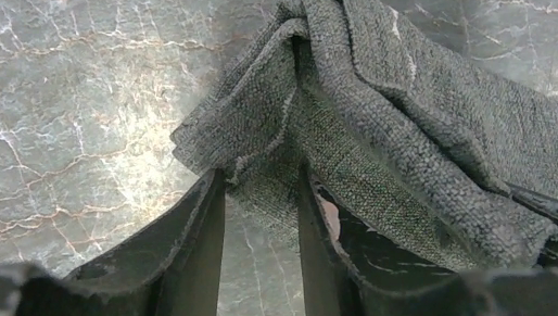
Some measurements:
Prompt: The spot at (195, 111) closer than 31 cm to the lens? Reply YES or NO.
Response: YES

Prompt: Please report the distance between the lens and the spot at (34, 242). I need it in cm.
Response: ~17.0 cm

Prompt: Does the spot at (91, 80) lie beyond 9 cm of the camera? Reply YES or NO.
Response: YES

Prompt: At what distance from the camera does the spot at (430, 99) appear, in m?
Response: ~0.124 m

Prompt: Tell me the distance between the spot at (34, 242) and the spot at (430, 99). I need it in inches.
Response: ~5.7 in

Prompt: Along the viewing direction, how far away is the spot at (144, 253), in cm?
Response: ~8.4 cm

